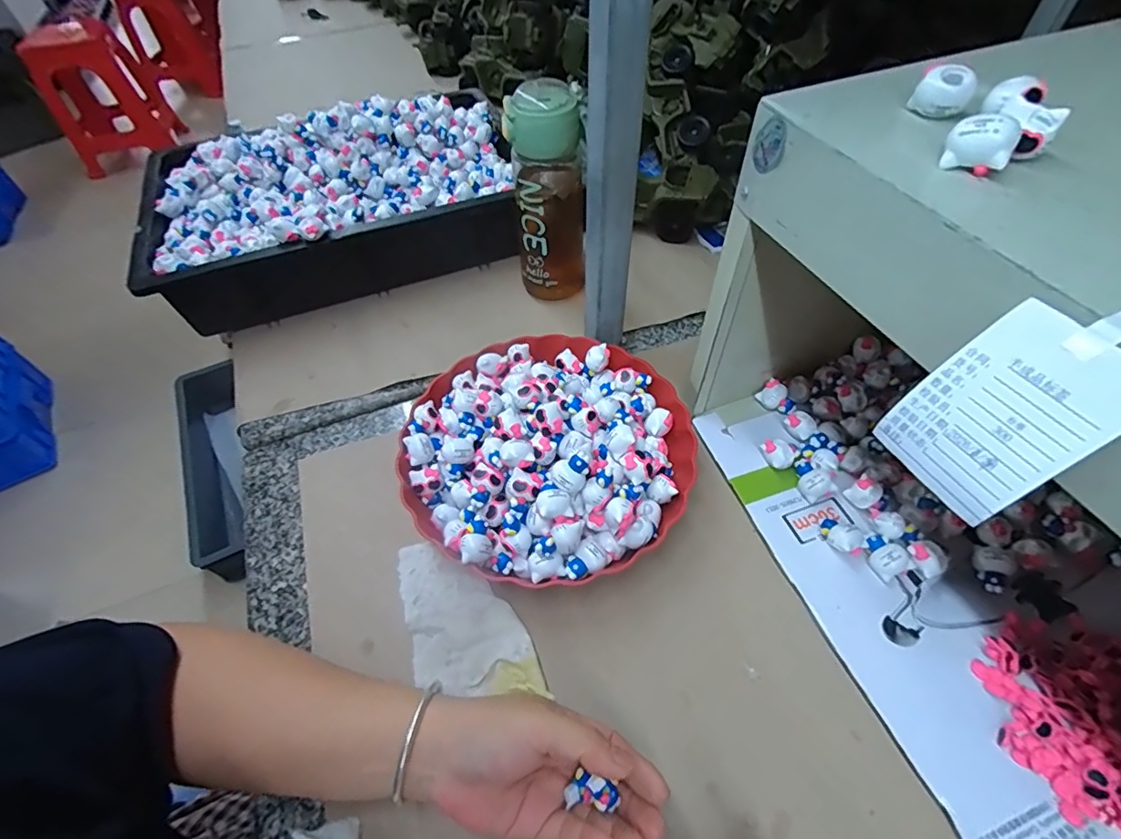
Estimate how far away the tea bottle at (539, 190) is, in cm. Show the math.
Opposite edges: (540, 78), (546, 301)
True span ≈ 23.6 cm
Span in the image = √((546 - 540)² + (301 - 78)²) = 223 px
Focal length ≈ 510 px
Distance = focal length · true span / span in the image = 510 · 23.6 / 223 = 54.0 cm
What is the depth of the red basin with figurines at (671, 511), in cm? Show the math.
Opposite edges: (395, 462), (697, 462)
True span ≈ 25.7 cm
Span in the image = 697 - 395 = 302 px
Distance = focal length · true span / span in the image = 510 · 25.7 / 302 = 43.4 cm
